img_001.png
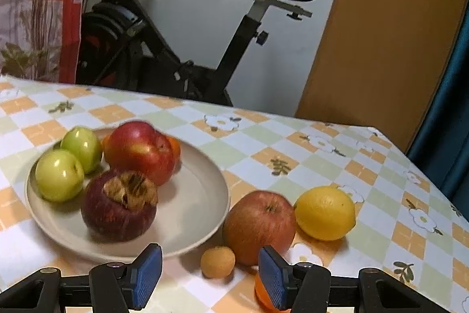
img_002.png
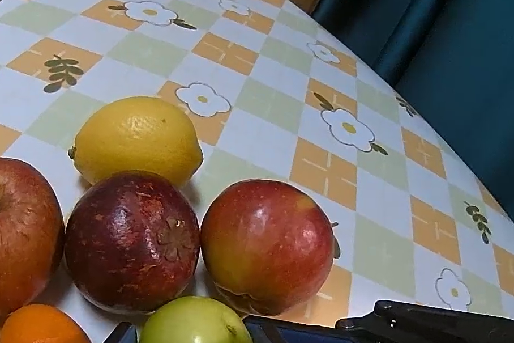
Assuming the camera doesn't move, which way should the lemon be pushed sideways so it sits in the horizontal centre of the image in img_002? right
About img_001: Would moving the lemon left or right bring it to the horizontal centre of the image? left
